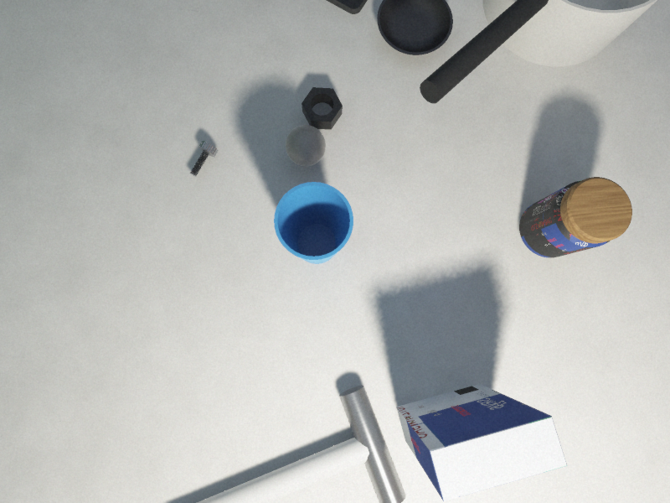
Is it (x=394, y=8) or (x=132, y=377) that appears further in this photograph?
(x=394, y=8)

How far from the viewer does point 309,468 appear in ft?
1.380

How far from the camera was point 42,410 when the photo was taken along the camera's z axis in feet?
1.466

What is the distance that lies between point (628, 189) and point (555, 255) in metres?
0.129

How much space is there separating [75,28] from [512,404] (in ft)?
1.972

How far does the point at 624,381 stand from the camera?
0.461m

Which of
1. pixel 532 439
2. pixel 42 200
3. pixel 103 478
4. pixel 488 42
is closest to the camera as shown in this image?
pixel 532 439

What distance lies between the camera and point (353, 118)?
49.8cm

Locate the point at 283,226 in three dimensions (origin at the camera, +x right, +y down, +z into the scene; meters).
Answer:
(-0.045, -0.022, 0.390)

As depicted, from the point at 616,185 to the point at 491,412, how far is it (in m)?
0.225

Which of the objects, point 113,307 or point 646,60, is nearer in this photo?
point 113,307

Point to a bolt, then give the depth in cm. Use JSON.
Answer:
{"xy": [205, 153], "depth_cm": 47.6}

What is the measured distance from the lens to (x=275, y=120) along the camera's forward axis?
19.51 inches

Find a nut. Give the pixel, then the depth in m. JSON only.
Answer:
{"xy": [323, 97], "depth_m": 0.488}

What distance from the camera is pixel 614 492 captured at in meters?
0.445

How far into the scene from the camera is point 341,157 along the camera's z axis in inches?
19.32

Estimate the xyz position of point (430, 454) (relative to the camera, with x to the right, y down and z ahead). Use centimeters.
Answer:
(6.6, 14.2, 30.8)

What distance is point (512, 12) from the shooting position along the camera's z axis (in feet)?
1.330

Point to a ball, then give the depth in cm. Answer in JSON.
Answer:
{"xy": [305, 145], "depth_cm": 44.9}

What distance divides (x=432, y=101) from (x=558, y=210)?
151 millimetres

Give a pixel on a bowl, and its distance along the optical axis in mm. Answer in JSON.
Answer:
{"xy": [414, 24], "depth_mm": 511}
